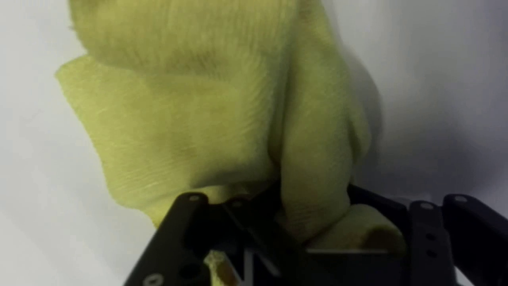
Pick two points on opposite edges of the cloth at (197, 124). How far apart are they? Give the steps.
True size ≈ 13.8 cm
Edge pixels: (83, 124), (366, 124)
Size in the image = 366 − 83 = 283 px
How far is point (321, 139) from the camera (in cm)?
12.0
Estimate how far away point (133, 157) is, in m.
0.140
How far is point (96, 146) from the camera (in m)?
0.146
